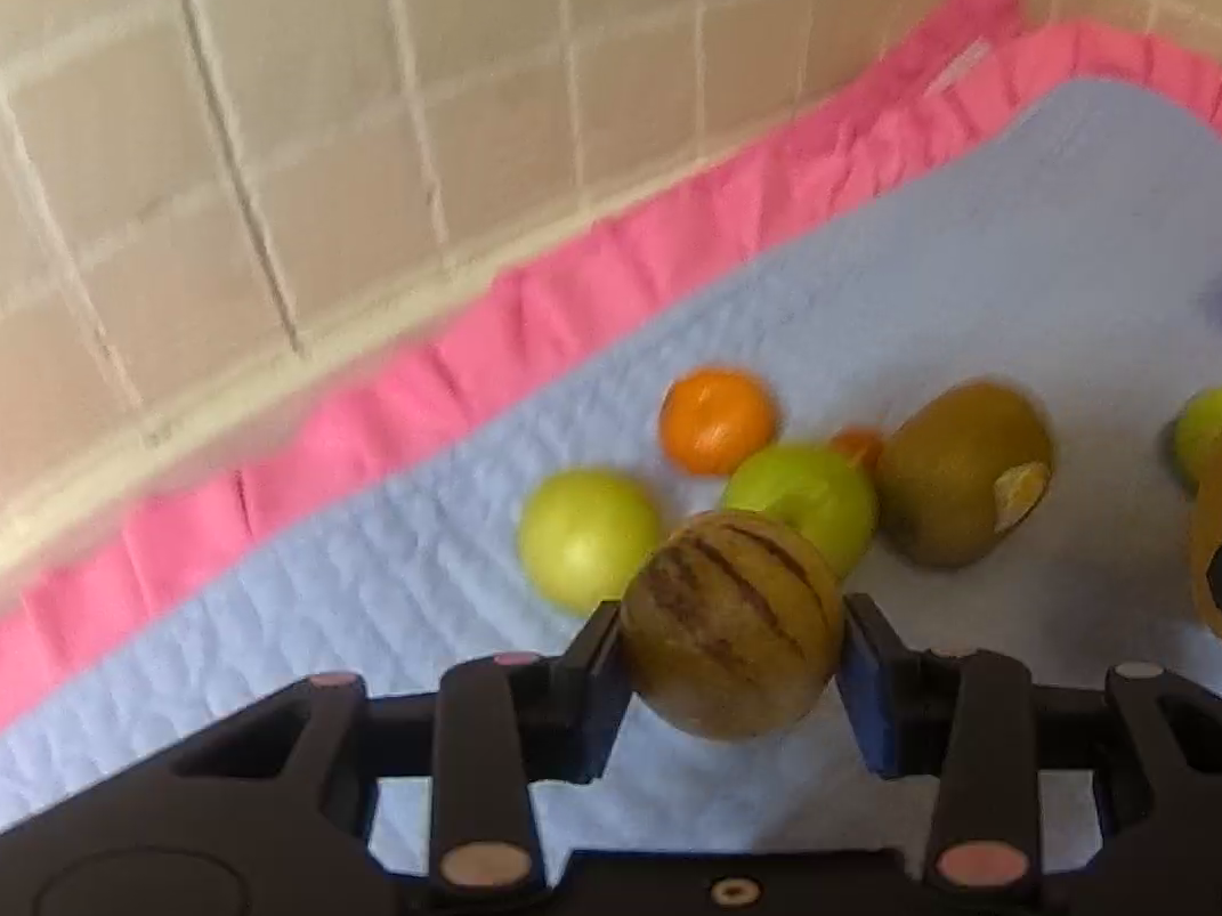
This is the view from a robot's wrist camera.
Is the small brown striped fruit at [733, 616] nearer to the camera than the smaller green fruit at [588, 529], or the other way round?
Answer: The small brown striped fruit
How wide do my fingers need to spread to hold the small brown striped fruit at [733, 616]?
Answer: About 35 mm
